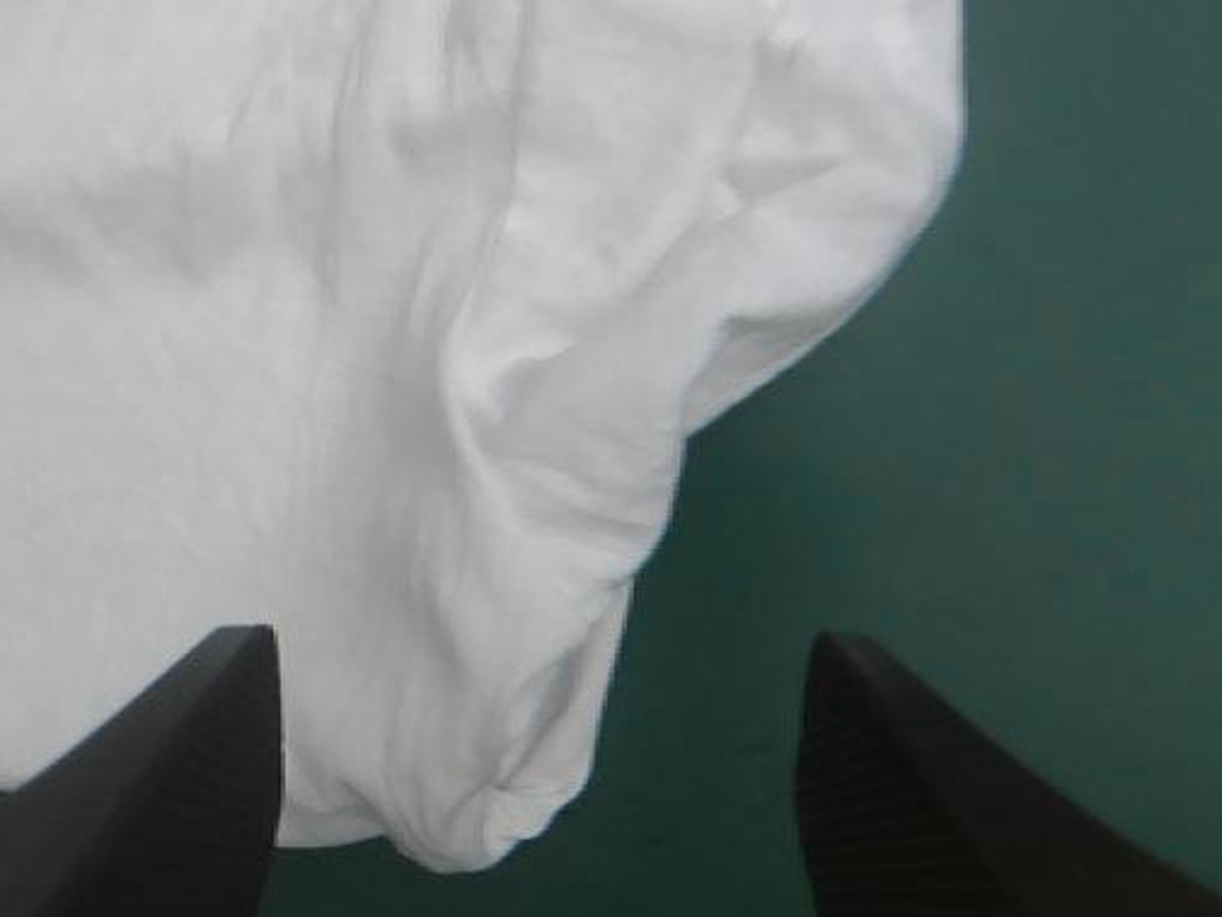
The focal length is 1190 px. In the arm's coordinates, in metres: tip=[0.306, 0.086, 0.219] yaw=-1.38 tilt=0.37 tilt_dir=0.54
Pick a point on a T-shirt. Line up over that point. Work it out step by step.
T-shirt: at (579, 460)
Going straight down, the gripper lands at: (610, 544)
Gap right in the image ≈ -0.006 m
Gap up in the image ≈ 0.017 m
Image right, in the arm's axes = (cos(yaw), sin(yaw)) = (cos(-1.38), sin(-1.38)) = (0.190, -0.982)
Image up, in the arm's axes = (-sin(yaw), cos(yaw)) = (0.982, 0.190)
Move = gap right × image right + gap up × image up = -0.006 × (0.190, -0.982) + 0.017 × (0.982, 0.190) = (0.016, 0.009) m
New position = tip + move = (0.306, 0.086) + (0.016, 0.009) = (0.322, 0.095) m
Length of the move = √(0.016² + 0.009²) = 0.018 m
Lined up to begin with (within 0.02 m)? 0.018 < 0.02, so yes
